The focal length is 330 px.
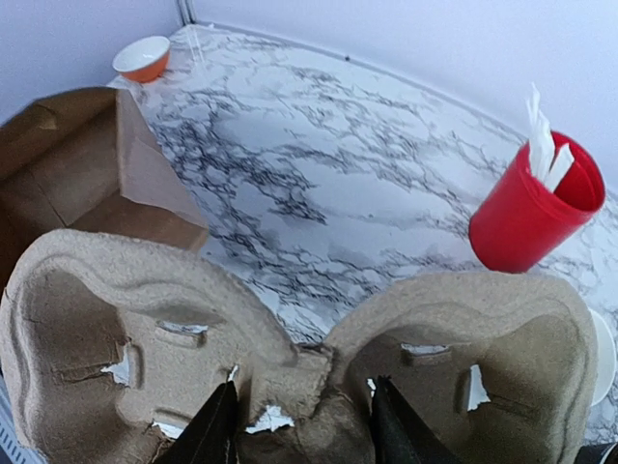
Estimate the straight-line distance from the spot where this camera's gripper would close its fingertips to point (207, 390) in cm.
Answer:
3.9

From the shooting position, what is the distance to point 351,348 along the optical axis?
71 mm

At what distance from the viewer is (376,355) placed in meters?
0.093

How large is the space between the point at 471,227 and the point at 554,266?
0.462ft

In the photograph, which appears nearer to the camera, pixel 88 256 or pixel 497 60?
pixel 88 256

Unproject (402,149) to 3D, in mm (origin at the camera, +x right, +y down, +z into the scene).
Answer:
(145, -114, 454)

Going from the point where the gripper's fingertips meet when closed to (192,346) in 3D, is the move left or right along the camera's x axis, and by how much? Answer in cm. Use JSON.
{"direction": "left", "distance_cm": 4.0}

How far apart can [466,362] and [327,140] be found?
39.9cm

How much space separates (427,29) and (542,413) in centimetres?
55.0

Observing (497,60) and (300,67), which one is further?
(300,67)

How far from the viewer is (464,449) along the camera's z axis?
4.24 inches

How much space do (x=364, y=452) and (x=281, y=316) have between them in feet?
0.919

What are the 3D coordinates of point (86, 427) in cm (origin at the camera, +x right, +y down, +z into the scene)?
(-8.0, 7.4, 9.1)

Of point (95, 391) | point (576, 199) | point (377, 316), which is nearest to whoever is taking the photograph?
point (377, 316)

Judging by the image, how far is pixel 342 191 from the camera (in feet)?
1.379

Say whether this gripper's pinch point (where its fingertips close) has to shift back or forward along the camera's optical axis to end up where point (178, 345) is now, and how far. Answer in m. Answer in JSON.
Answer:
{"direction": "forward", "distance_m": 0.018}

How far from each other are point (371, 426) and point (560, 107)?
576 millimetres

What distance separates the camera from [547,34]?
13.12 inches

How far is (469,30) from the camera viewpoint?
0.410 metres

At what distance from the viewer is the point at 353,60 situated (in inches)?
22.97

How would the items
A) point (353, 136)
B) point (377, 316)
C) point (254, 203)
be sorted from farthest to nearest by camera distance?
point (353, 136)
point (254, 203)
point (377, 316)

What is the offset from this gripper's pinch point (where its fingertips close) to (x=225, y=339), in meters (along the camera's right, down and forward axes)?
(-0.027, -0.014, 0.016)

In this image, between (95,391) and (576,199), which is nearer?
(95,391)

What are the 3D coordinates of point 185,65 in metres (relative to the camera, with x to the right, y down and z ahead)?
(-0.227, -0.323, 0.578)

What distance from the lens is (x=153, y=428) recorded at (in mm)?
107

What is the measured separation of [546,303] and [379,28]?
57.0 centimetres

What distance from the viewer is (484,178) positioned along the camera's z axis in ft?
1.407
